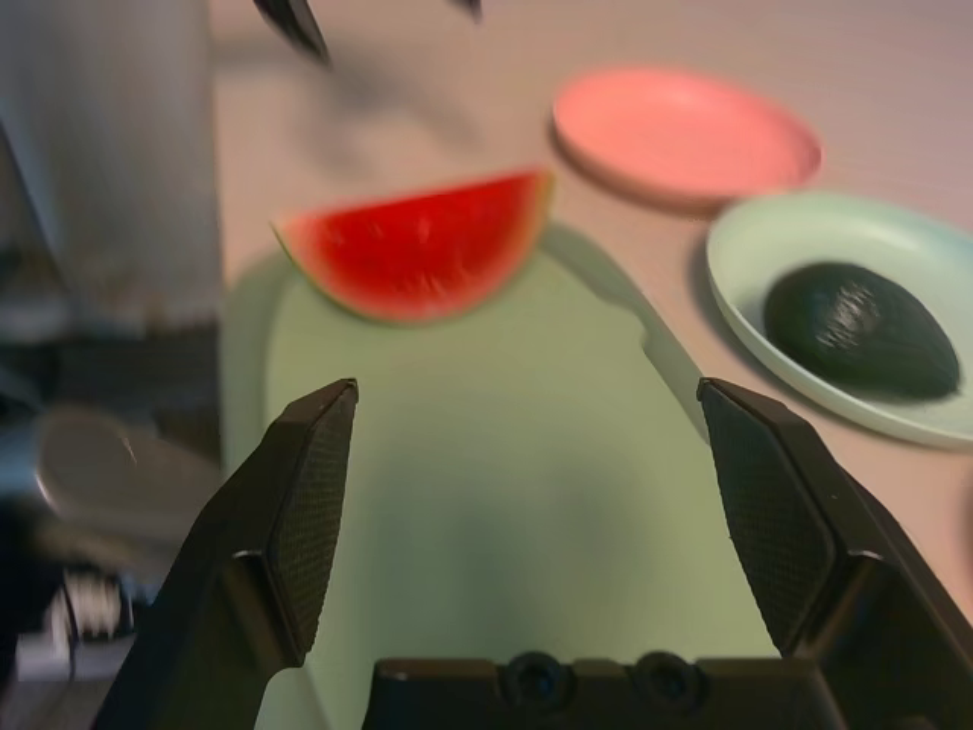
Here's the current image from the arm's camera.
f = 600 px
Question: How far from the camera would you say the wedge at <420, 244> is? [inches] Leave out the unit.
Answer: 11.2

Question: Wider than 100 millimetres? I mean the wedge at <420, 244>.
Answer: No

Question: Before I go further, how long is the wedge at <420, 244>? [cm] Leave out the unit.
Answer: 11.3

